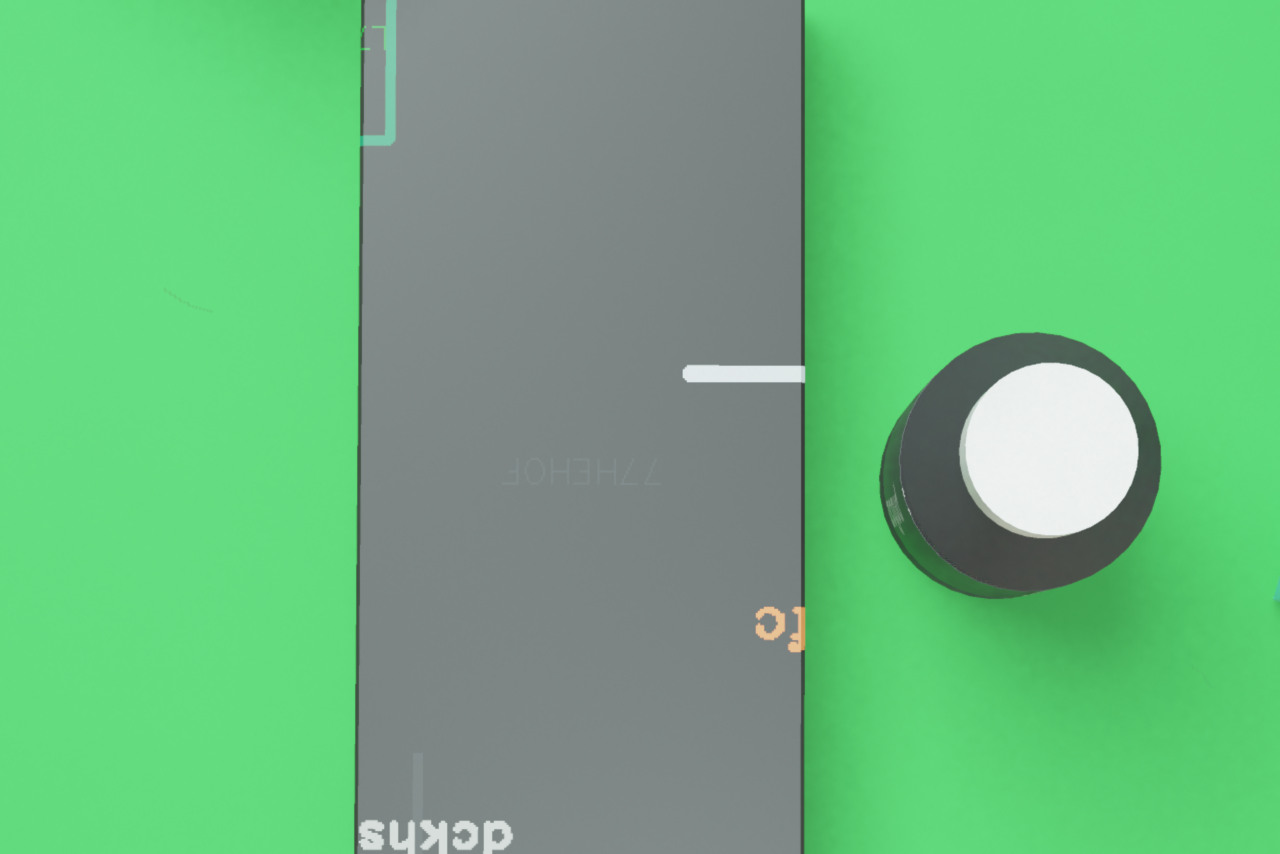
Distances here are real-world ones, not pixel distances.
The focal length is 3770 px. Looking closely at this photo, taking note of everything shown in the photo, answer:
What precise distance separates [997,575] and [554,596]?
0.090 metres

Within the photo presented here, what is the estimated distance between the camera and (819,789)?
29.80 inches

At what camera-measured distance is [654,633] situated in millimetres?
722

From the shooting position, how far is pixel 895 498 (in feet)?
2.361

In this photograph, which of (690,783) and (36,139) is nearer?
(690,783)

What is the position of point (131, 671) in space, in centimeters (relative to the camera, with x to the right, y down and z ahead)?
(-10.2, 4.9, 75.9)

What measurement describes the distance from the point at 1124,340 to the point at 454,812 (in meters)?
0.167

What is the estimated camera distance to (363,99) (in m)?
0.730

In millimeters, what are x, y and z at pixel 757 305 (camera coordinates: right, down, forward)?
(23, -23, 727)

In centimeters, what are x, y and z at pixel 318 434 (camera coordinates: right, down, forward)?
(-6.5, 0.2, 76.2)

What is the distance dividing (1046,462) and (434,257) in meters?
0.137

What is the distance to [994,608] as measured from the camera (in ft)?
2.492

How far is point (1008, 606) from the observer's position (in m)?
0.759

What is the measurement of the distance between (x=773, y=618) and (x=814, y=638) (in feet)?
0.126

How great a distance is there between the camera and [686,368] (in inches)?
28.58

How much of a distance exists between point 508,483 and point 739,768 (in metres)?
0.070

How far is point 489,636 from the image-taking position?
722 mm

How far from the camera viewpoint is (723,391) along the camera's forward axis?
726 mm

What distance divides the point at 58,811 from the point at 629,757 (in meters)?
0.121

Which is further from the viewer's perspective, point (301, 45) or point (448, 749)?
point (301, 45)
